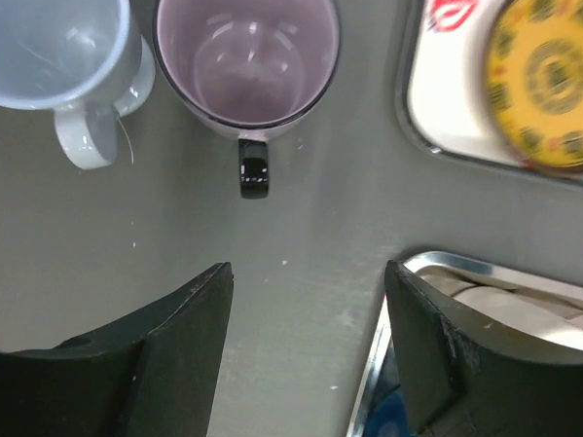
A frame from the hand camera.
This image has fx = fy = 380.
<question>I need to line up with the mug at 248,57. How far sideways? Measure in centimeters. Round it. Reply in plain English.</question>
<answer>Taken left-right from the claw, the mug at 248,57 is located 4 centimeters left.</answer>
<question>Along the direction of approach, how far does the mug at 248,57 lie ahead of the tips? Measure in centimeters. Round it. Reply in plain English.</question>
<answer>The remaining forward travel before the fingers are even with the mug at 248,57 is 17 centimeters.</answer>
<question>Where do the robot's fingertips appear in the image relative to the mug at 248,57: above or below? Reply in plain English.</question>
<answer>The robot's fingertips appear below the mug at 248,57 in the image.</answer>
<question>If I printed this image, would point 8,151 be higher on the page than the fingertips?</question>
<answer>Yes.</answer>
